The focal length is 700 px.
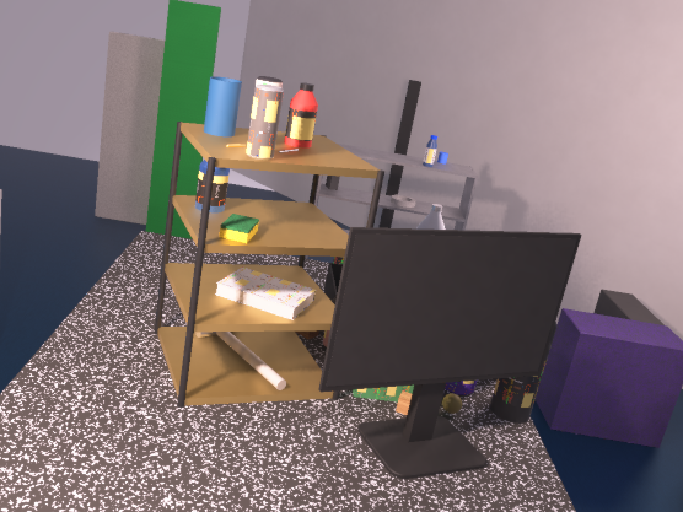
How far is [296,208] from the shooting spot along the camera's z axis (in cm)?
163.0

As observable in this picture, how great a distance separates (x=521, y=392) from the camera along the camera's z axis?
5.187 feet

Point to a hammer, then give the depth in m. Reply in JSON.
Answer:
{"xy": [248, 357], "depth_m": 1.570}

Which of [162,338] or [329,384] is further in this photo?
[162,338]

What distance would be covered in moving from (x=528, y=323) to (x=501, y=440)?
0.273 m

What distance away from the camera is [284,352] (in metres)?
1.664

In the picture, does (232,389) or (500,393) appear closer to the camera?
(232,389)

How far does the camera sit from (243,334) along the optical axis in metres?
1.711

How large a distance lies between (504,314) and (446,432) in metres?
0.287

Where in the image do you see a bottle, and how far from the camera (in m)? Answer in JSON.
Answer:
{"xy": [301, 117], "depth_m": 1.439}

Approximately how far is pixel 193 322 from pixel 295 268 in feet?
1.441

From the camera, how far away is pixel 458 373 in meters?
1.406

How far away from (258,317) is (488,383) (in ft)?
2.115

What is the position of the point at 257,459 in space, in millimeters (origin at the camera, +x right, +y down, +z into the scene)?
(-156, 375, 1297)

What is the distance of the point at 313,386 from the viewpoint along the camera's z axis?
1.549m

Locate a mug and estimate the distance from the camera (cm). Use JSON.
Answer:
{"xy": [222, 106], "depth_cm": 140.6}

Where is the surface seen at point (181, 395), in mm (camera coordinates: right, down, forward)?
(-321, 280, 1390)

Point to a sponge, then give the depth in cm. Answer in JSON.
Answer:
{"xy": [238, 228], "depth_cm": 133.0}

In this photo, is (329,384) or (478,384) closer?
(329,384)

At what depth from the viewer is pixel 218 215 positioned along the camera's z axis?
147.1 centimetres

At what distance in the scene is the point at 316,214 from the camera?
5.286 feet
